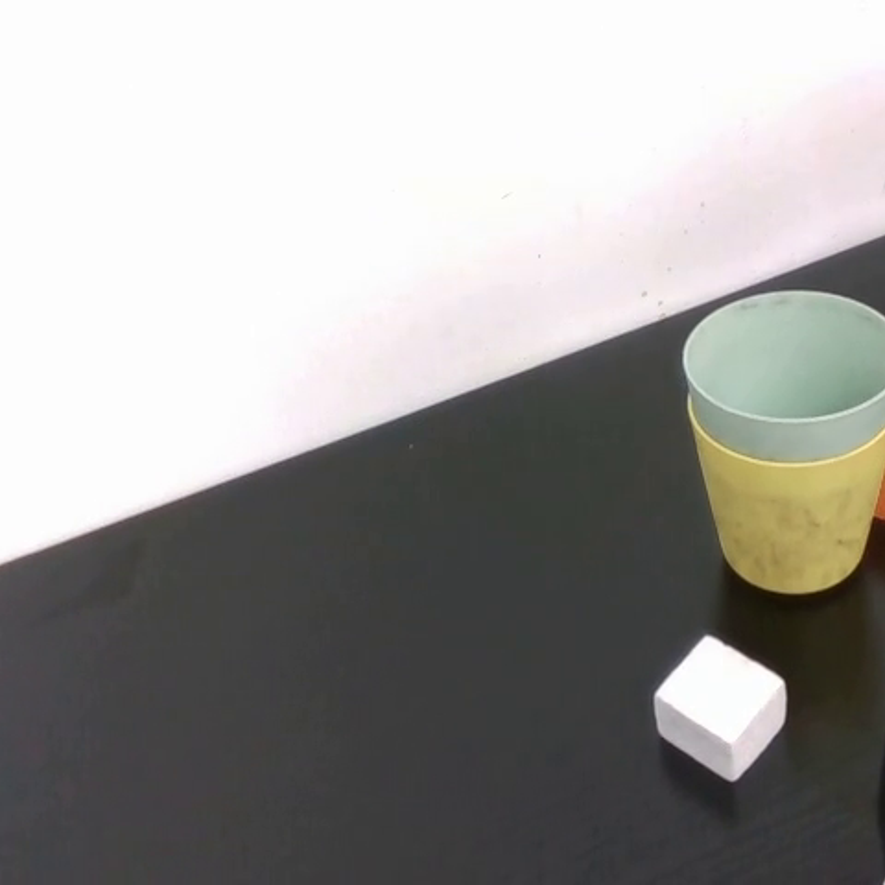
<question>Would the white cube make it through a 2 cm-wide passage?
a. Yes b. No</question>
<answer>b</answer>
